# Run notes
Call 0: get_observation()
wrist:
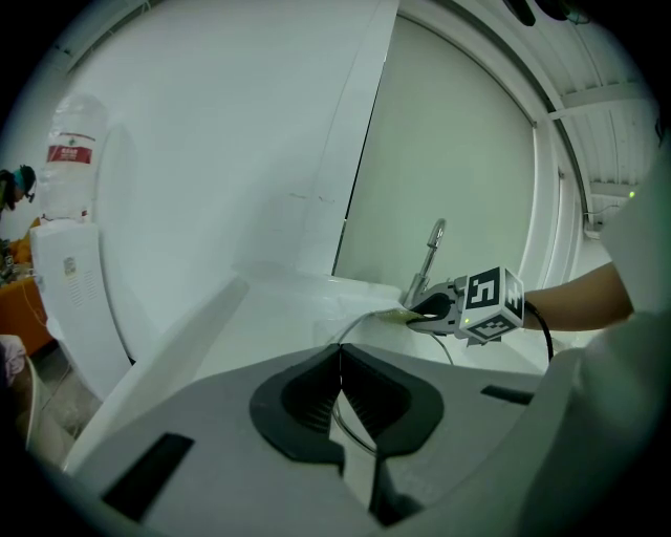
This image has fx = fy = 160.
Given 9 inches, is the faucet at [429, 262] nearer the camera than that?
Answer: No.
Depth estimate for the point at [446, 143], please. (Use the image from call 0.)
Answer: Approximately 20.4 inches.
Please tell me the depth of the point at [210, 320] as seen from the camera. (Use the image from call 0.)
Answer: Approximately 8.0 inches.
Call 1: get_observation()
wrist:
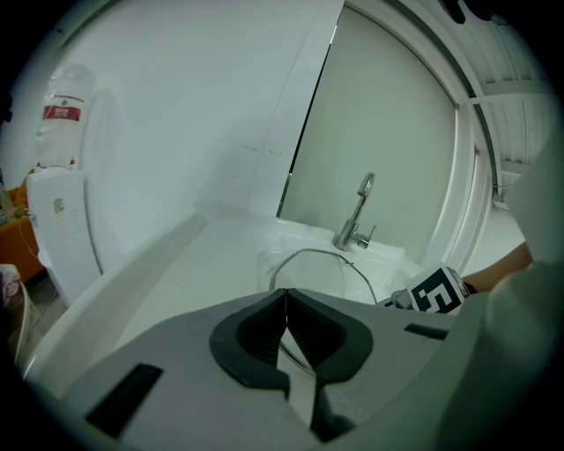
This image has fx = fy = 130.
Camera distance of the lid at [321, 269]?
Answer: Approximately 14.9 inches.
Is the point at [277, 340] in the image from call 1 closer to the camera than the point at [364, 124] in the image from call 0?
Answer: Yes.
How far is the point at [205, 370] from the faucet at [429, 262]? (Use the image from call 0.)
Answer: Approximately 20.4 inches.
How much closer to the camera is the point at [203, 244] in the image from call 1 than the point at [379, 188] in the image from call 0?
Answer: 10.4 inches.
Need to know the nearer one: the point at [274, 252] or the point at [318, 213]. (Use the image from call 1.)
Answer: The point at [274, 252].
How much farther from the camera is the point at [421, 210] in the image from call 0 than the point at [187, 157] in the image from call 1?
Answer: 9.3 inches.
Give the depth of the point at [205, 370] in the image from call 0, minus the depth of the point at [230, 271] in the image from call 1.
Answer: -3.4 inches.
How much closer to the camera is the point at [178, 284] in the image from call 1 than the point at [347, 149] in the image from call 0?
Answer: 8.1 inches.
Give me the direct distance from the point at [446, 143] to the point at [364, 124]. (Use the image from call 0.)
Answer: Approximately 19.2 inches.
